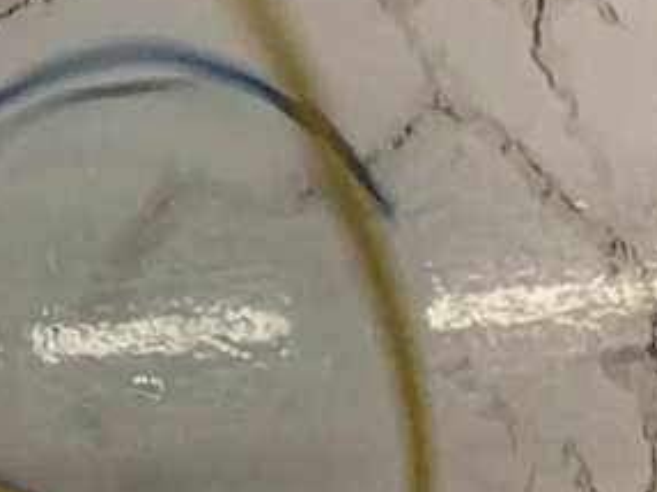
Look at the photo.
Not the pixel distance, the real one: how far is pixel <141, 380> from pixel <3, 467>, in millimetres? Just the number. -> 24
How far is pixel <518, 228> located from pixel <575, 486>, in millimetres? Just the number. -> 34
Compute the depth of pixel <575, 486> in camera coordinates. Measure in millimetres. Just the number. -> 97
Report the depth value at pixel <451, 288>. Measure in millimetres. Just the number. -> 100
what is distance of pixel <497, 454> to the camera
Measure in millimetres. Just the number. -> 98
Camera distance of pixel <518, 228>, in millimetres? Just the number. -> 101
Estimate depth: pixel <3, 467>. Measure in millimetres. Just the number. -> 100
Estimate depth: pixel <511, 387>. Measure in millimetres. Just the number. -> 98
